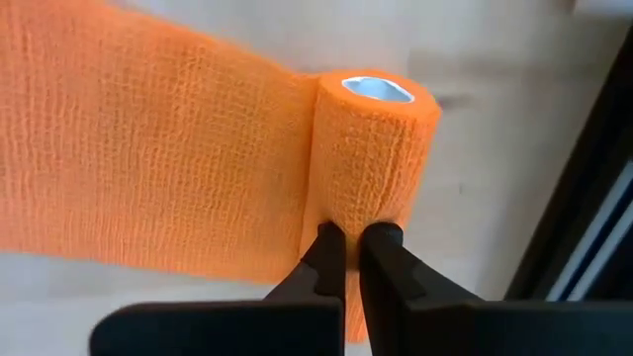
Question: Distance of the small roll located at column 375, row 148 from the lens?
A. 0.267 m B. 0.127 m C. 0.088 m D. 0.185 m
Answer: C. 0.088 m

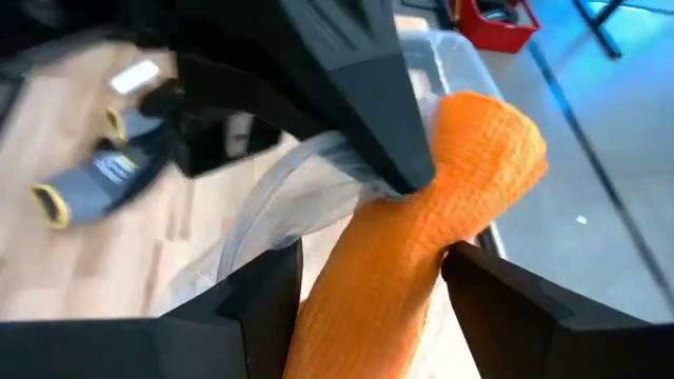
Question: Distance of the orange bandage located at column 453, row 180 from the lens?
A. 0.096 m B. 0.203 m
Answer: A. 0.096 m

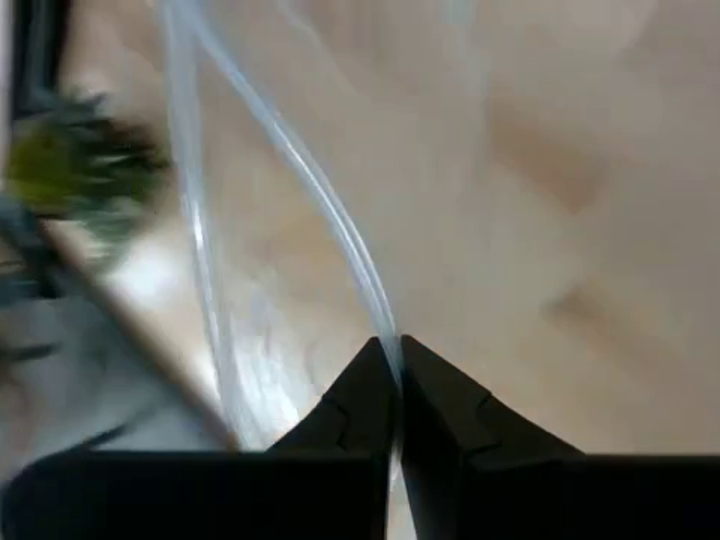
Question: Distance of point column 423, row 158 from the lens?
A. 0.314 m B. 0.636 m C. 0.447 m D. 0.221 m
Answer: A. 0.314 m

